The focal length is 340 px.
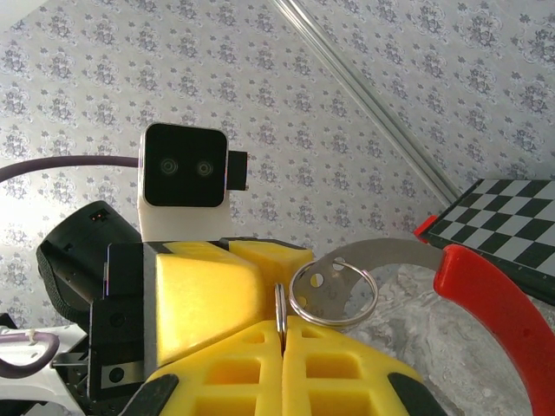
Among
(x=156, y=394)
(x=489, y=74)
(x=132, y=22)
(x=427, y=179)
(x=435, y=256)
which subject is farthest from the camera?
(x=427, y=179)

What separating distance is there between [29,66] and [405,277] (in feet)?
2.949

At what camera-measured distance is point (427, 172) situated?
0.822 metres

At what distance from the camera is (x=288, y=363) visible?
0.068 m

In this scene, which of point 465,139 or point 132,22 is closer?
point 465,139

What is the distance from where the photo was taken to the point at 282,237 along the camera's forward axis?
0.772 metres

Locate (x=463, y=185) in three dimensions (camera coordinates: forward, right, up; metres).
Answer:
(0.791, 0.435, 0.053)

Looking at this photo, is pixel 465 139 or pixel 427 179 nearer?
pixel 465 139

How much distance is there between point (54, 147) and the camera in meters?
0.699

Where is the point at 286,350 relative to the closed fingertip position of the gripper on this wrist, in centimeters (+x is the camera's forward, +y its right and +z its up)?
(-2.0, 0.1, 0.5)

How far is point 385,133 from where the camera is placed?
820mm

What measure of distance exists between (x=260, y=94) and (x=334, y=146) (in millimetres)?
210

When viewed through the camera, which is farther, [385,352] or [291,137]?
[291,137]

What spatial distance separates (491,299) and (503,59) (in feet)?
1.746

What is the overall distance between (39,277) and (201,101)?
499mm

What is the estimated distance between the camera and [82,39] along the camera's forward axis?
0.717m

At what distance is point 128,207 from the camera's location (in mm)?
719

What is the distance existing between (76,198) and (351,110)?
64.3 cm

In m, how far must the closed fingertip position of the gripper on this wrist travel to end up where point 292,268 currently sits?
0.023

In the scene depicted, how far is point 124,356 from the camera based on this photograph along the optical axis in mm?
148

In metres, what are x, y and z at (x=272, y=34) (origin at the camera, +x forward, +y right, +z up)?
(0.783, -0.014, 0.406)

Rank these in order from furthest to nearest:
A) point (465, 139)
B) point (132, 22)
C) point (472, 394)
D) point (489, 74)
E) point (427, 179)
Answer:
point (427, 179) → point (132, 22) → point (465, 139) → point (489, 74) → point (472, 394)

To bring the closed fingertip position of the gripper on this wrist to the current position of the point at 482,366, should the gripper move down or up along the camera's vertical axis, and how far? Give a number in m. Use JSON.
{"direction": "down", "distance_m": 0.160}

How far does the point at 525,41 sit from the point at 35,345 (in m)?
0.684

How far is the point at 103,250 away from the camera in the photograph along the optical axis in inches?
8.44

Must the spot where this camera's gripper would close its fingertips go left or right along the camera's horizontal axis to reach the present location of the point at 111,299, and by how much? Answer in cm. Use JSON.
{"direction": "left", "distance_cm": 7.4}

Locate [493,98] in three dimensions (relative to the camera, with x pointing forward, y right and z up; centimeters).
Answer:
(56.1, 36.0, 18.4)
